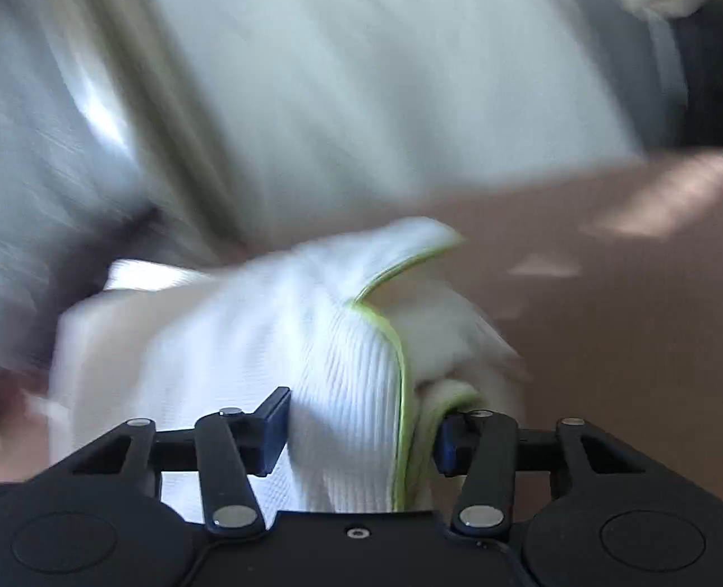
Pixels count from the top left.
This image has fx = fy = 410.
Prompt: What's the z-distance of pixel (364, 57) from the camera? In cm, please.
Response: 67.3

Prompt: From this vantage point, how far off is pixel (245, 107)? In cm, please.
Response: 84.5

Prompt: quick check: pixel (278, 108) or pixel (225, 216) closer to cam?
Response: pixel (278, 108)

